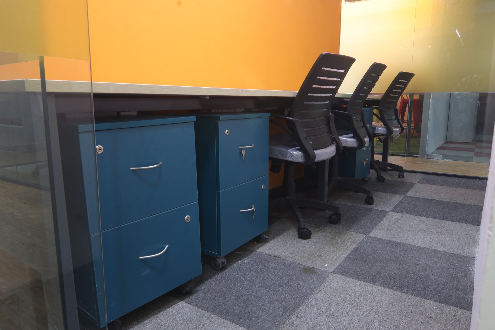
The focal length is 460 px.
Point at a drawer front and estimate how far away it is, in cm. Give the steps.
Location: (151, 270)
Edges: (107, 297), (198, 216)
Size in pixels = √((198 - 107)² + (297 - 216)²) = 122 px
Real size ≈ 38.7 cm
Depth = focal length · real size / size in pixels = 460 · 38.7 / 122 = 145.9 cm
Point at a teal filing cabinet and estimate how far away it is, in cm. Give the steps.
Location: (130, 211)
Edges: (124, 313), (135, 116)
Size in pixels = √((135 - 124)² + (313 - 116)²) = 197 px
Real size ≈ 60.4 cm
Depth = focal length · real size / size in pixels = 460 · 60.4 / 197 = 141.0 cm
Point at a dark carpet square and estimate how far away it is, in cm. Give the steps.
Location: (412, 271)
Edges: (347, 256), (474, 285)
Size in pixels = √((474 - 347)² + (285 - 256)²) = 130 px
Real size ≈ 50.3 cm
Depth = focal length · real size / size in pixels = 460 · 50.3 / 130 = 178.0 cm
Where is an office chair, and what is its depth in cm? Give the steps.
Location: (310, 136)
Edges: (299, 236), (326, 52)
Size in pixels = √((326 - 299)² + (236 - 52)²) = 186 px
Real size ≈ 82.3 cm
Depth = focal length · real size / size in pixels = 460 · 82.3 / 186 = 203.5 cm
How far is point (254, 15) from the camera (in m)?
2.73
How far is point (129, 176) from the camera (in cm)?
138.2
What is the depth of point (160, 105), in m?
1.53
